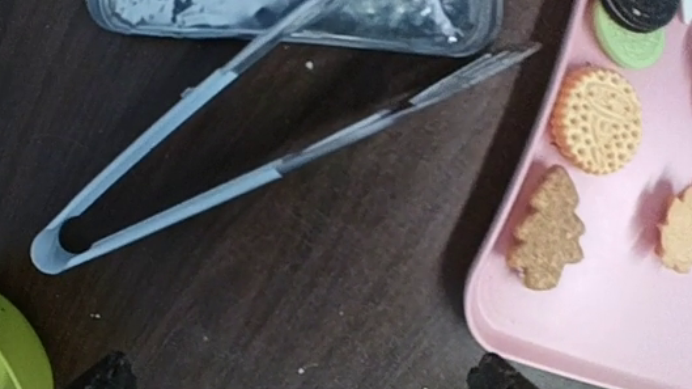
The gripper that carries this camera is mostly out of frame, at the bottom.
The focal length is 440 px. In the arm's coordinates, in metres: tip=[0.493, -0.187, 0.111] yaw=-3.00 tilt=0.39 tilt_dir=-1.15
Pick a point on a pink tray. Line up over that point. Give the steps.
Pink tray: at (619, 325)
Spot straight below the gripper: (328, 263)
Offset right in the image ~ 0.157 m
Offset up in the image ~ -0.042 m
Image right, in the arm's axes = (cos(yaw), sin(yaw)) = (cos(-3.00), sin(-3.00)) = (-0.990, -0.141)
Image up, in the arm's axes = (-sin(yaw), cos(yaw)) = (0.141, -0.990)
Move = offset right * image right + offset up * image up = 0.157 * (-0.990, -0.141) + (-0.042) * (0.141, -0.990) = (-0.161, 0.019) m
New position = tip + move = (0.493, -0.187) + (-0.161, 0.019) = (0.332, -0.168) m
Length of the move = sqrt((-0.161)**2 + 0.019**2) = 0.162 m
Lined up to begin with (within 0.02 m)? 0.162 >= 0.02, so no
